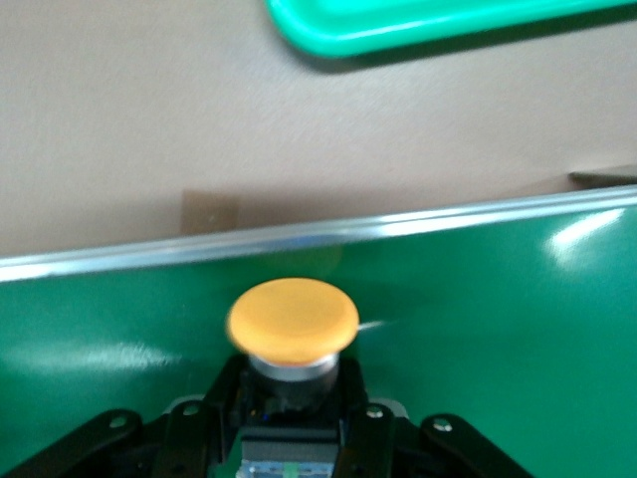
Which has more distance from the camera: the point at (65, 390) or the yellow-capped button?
point at (65, 390)
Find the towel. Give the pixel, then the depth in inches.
no towel in view
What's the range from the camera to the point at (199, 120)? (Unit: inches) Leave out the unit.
7.5
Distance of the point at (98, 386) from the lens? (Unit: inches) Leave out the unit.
5.8
